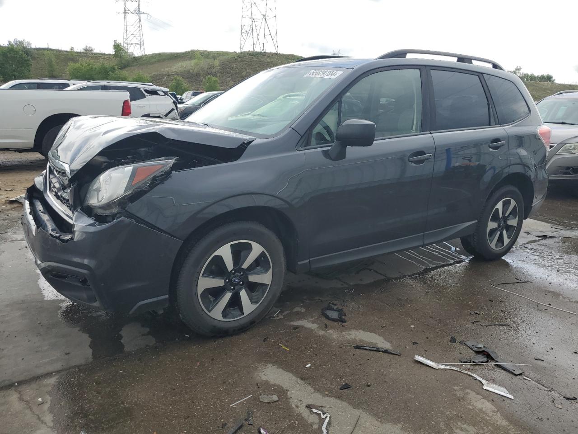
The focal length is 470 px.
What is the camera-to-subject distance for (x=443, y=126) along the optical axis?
12.9 feet

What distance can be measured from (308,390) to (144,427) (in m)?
0.86

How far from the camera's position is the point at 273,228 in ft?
10.5

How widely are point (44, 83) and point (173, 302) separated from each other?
14.3 m

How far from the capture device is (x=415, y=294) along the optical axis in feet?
12.9

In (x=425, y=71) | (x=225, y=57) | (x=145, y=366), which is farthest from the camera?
(x=225, y=57)

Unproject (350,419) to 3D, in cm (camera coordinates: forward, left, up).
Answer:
(234, -31, -101)

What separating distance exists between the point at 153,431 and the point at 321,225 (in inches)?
65.9

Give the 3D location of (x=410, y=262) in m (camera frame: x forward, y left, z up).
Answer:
(4.70, -1.22, -0.46)

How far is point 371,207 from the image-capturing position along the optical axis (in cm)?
349

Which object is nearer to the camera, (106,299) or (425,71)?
(106,299)

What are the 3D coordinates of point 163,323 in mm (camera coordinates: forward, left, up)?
(3252, 877, -739)

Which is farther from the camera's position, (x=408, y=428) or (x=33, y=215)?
(x=33, y=215)

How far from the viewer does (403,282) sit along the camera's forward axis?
418cm

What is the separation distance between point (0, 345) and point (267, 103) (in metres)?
2.47

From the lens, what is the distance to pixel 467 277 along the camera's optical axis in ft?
14.5

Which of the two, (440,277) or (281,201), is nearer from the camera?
(281,201)

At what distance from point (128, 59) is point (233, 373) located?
84.2 metres

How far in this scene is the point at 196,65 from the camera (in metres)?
63.5

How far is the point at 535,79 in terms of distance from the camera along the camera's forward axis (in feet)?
228

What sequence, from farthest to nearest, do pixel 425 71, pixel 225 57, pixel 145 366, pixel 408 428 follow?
pixel 225 57 > pixel 425 71 > pixel 145 366 > pixel 408 428

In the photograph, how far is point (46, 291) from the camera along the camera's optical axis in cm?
365

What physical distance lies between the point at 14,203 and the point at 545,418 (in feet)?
20.7
